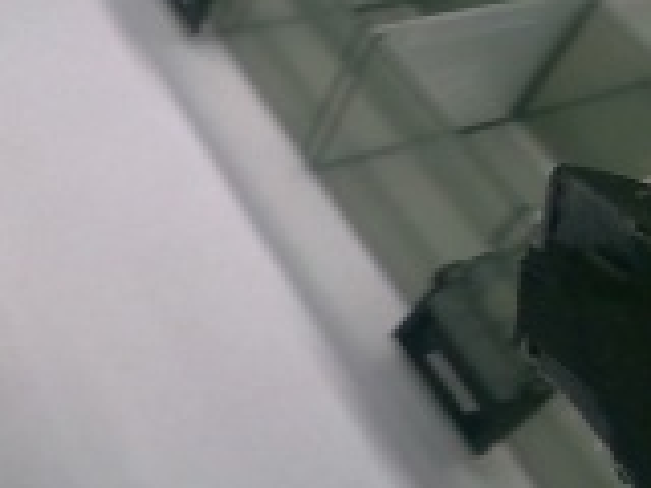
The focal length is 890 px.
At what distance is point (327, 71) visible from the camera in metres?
0.19

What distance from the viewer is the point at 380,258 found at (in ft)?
0.64

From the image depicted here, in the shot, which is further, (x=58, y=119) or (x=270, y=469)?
(x=58, y=119)

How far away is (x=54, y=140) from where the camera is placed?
189 millimetres

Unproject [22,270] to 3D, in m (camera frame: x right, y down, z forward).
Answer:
(-0.059, 0.006, 0.167)

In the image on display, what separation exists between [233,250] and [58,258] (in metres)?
0.04

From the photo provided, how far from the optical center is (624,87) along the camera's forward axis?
0.696 ft

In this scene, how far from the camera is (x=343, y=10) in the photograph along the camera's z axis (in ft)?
0.59

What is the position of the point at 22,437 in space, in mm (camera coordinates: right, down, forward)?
(-52, 33, 148)

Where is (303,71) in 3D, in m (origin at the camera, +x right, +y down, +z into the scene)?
(-0.005, -0.038, 0.198)

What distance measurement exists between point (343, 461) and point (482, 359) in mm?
31

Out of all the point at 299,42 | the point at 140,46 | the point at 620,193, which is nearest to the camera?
the point at 620,193

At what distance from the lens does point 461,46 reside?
19.8 centimetres

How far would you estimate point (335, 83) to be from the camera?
7.41 inches

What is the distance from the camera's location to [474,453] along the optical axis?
0.17m

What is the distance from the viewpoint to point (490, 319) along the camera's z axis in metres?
0.16

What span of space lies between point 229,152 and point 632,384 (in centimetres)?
12.9

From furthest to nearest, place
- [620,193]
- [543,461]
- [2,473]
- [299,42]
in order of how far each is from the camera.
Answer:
[299,42] → [543,461] → [2,473] → [620,193]

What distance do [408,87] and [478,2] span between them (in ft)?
0.26

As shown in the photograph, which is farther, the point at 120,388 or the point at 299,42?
the point at 299,42

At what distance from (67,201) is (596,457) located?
10.8 centimetres
